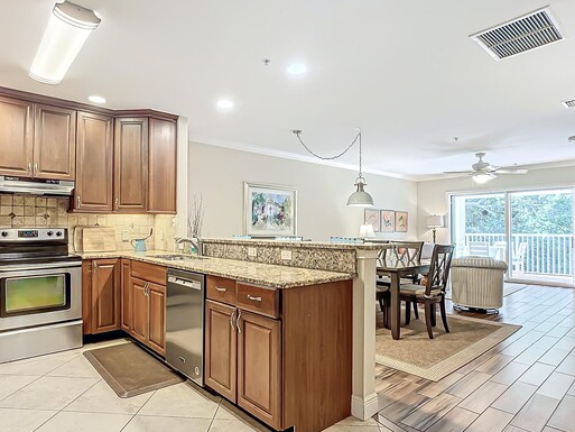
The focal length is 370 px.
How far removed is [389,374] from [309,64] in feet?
8.43

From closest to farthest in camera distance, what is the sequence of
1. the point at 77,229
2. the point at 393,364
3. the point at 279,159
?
the point at 393,364, the point at 77,229, the point at 279,159

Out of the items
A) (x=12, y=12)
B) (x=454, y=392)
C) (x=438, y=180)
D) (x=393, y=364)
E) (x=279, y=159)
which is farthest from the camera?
(x=438, y=180)

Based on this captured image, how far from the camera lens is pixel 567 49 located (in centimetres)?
281

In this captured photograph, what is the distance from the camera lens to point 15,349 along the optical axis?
3.05 meters

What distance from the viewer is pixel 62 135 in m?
3.62

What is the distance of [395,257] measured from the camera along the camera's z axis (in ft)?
15.1

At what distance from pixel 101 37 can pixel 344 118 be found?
2772mm

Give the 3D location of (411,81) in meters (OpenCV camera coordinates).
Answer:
(1.11, -1.20, 3.37)

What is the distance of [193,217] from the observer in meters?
5.28

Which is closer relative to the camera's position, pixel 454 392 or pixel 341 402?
pixel 341 402

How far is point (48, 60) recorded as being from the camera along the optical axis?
8.11 ft

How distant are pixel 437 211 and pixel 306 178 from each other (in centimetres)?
424

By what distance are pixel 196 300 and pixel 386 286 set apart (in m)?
2.43

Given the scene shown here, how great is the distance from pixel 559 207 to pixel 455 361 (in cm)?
615

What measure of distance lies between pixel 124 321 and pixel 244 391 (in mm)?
2000

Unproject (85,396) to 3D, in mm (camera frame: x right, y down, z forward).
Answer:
(-1406, 1257, 2446)

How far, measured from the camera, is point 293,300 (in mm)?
1990

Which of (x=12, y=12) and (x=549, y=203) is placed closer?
(x=12, y=12)

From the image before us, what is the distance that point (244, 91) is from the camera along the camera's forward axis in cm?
356

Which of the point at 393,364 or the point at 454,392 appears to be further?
the point at 393,364

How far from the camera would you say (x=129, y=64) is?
9.48 ft

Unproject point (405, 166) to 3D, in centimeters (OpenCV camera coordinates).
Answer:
(250, -105, 798)
